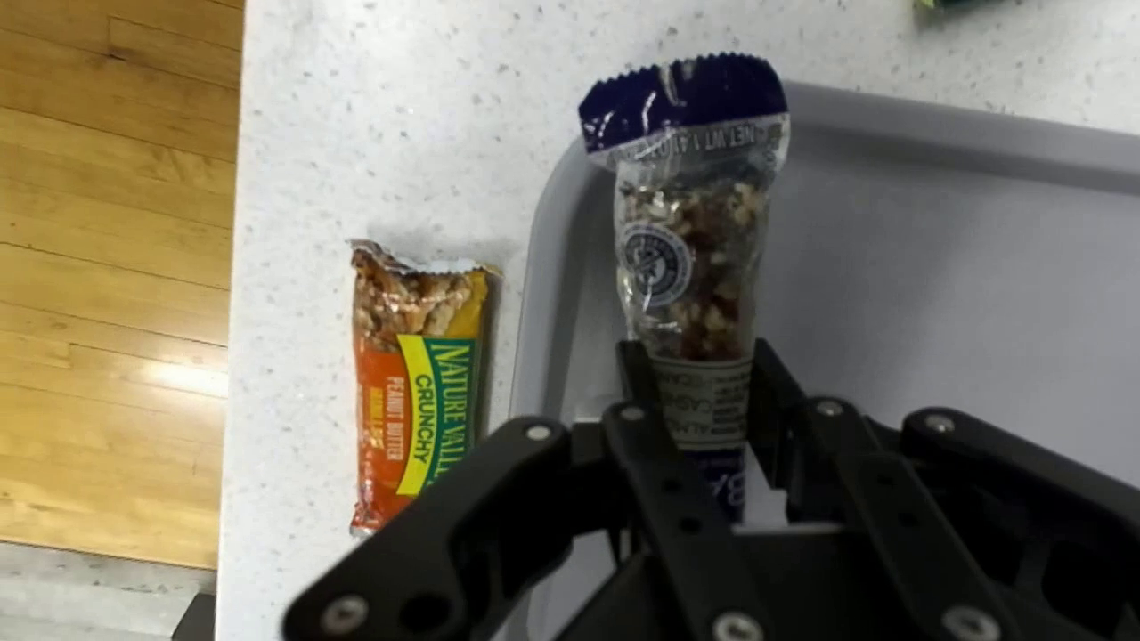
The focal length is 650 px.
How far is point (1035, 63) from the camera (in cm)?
20.3
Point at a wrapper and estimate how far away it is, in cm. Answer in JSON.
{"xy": [421, 312], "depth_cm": 20.4}
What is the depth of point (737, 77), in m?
0.134
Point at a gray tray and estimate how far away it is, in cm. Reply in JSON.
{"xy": [951, 265], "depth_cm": 23.1}
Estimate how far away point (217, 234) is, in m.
1.109
